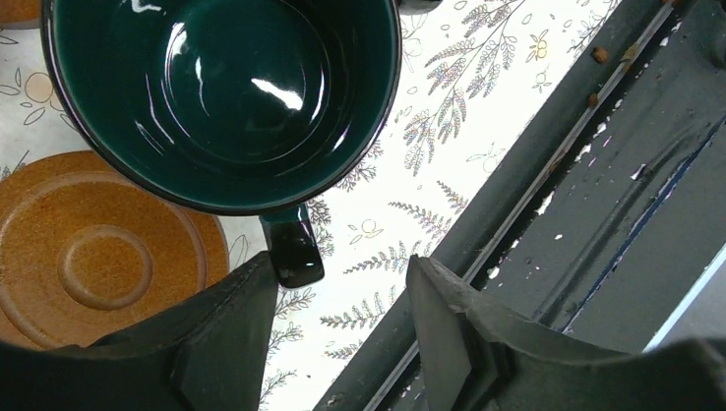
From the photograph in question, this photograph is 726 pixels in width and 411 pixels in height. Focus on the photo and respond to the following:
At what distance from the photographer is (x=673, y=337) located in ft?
0.892

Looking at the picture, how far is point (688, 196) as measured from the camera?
256 millimetres

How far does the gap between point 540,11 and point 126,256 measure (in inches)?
9.33

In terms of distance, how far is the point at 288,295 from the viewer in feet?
0.716

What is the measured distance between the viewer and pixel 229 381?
9.1 centimetres

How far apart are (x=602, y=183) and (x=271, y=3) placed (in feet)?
0.674

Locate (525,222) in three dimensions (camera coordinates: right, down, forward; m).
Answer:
(0.091, 0.010, 0.240)

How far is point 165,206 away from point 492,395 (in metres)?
0.166

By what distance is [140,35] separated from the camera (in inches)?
4.83

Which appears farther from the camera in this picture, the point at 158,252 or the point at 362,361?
the point at 362,361

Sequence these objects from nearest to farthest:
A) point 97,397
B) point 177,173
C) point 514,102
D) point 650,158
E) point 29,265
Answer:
point 97,397
point 177,173
point 29,265
point 514,102
point 650,158

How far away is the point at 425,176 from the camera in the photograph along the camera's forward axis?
8.76 inches

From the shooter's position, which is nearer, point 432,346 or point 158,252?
point 432,346

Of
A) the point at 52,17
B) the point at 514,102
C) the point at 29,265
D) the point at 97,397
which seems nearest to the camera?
the point at 97,397

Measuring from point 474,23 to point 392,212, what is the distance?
104 mm

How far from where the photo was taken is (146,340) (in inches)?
2.74

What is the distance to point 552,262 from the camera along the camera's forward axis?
0.247 metres

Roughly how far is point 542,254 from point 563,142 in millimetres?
64

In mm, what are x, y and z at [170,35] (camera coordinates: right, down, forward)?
(-61, -54, 132)

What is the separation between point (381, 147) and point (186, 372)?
16.3cm

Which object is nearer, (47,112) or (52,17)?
(52,17)

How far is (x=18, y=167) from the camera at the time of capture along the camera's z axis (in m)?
0.182

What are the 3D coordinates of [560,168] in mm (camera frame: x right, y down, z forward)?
(110, -21, 239)
